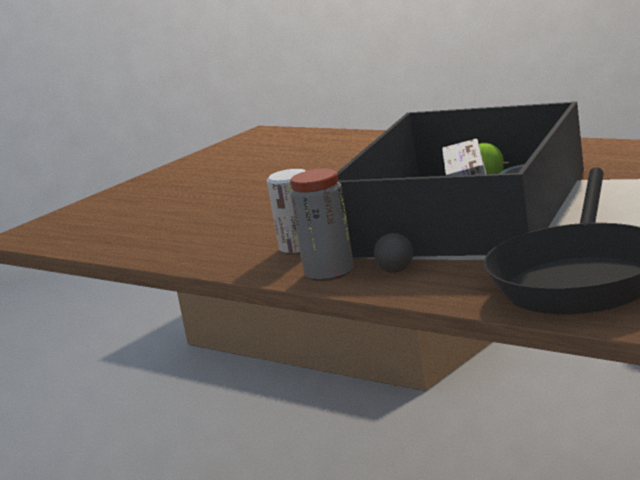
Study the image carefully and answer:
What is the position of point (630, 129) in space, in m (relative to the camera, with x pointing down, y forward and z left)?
(-0.411, 4.762, -1.155)

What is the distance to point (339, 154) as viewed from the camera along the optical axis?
2.534 meters

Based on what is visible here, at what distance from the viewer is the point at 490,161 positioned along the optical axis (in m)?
2.131

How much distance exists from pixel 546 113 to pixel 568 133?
98mm

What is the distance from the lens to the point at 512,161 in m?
2.201

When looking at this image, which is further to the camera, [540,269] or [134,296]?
[134,296]

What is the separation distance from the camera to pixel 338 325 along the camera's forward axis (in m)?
3.218

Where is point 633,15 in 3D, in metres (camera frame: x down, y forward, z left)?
(-0.814, 4.638, -1.136)

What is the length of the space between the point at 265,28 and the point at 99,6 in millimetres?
564

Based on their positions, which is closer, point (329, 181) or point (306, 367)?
point (329, 181)

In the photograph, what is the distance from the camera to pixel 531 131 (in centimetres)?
217.0

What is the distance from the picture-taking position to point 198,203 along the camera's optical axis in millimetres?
2359

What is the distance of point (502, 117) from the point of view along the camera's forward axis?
2180 millimetres

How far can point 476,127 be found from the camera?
7.229 ft

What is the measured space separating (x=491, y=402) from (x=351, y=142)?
775 millimetres

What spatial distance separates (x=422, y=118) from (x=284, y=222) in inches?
15.54

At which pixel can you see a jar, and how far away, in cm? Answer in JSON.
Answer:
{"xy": [321, 224], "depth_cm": 182.6}
